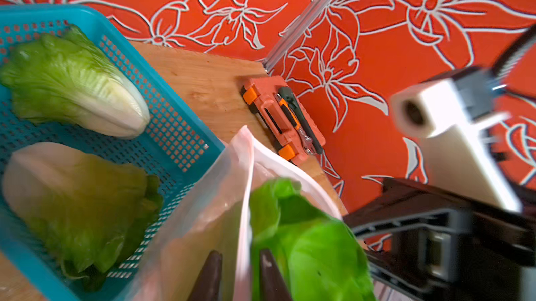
* **axial distance tip to the small napa cabbage located at [61, 78]:** 25 cm.
* **the perforated blue plastic basket located at [180, 156] forward offset from the fingertips along the gripper's axis:** 29 cm.
* **the small napa cabbage located at [61, 78] vertical displacement from fingertip boresight, wrist camera:** Up 1 cm.
* **sideways alignment to the perforated blue plastic basket located at [180, 156]:** Left 11 cm.
